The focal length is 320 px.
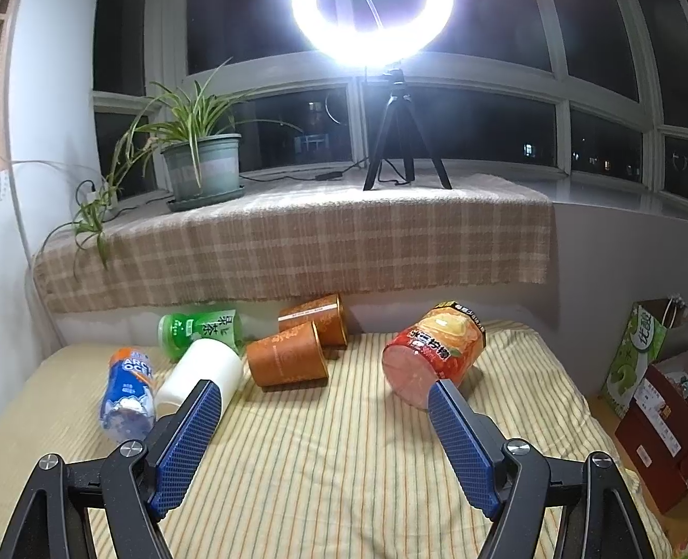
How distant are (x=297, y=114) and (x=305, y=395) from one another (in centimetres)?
105.1

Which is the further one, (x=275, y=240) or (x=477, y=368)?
(x=275, y=240)

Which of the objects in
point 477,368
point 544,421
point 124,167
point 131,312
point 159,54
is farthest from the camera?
point 159,54

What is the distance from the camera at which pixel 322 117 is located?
3.525ft

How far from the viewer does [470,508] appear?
195 mm

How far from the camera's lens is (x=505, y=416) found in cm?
28.2

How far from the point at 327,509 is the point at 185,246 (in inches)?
15.07

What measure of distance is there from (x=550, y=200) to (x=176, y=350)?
0.590 metres

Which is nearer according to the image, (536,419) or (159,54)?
(536,419)

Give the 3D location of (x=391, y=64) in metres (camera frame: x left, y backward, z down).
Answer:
(-0.080, -0.416, -0.341)

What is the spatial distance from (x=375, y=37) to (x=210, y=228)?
38.9cm

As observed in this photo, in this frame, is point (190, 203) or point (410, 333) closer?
point (410, 333)

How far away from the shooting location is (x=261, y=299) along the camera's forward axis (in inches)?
17.70

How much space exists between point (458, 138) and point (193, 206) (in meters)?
1.043

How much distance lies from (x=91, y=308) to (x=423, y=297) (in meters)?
0.583

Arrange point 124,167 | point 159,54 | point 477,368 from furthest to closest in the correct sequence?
point 159,54 → point 124,167 → point 477,368

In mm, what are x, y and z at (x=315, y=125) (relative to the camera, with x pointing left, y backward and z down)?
(101, -1089, -580)

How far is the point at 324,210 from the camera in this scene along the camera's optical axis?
404 millimetres

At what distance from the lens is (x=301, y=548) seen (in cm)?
17.7

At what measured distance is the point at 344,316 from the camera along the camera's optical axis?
442 millimetres

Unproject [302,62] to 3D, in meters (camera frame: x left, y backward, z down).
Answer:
(0.134, -0.940, -0.782)

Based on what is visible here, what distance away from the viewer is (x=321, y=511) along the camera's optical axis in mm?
210

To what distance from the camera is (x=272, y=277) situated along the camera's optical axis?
0.436m
